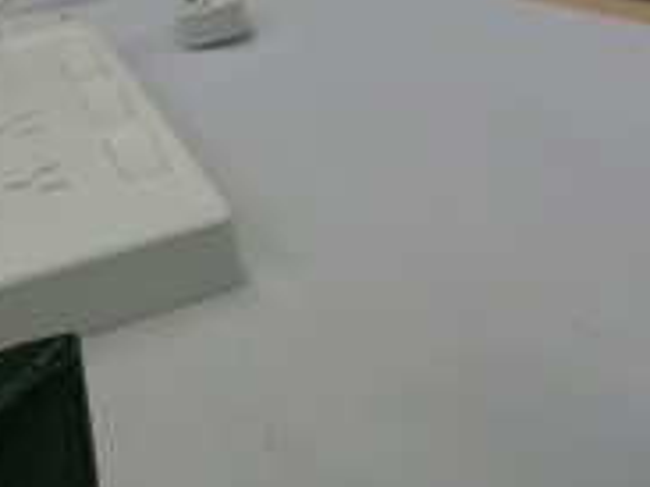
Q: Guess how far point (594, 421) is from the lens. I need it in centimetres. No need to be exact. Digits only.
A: 17
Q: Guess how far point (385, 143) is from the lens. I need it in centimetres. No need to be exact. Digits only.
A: 30
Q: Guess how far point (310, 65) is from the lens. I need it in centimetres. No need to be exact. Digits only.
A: 37
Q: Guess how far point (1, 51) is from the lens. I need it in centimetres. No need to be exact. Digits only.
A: 34
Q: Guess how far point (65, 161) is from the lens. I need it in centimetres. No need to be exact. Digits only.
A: 25
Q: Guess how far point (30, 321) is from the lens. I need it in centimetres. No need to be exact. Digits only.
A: 21
